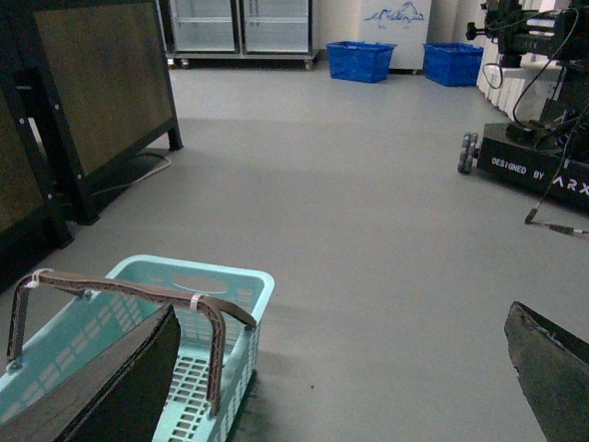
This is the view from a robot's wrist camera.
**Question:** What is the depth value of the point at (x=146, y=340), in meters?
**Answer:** 0.084 m

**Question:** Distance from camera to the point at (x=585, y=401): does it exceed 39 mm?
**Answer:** Yep

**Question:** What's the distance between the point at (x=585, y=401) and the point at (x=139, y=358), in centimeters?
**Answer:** 8.7 cm

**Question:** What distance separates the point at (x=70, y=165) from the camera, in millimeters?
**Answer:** 1084 mm

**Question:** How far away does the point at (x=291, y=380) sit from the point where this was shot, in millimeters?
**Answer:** 714 mm

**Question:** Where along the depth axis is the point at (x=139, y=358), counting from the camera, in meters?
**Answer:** 0.079 m

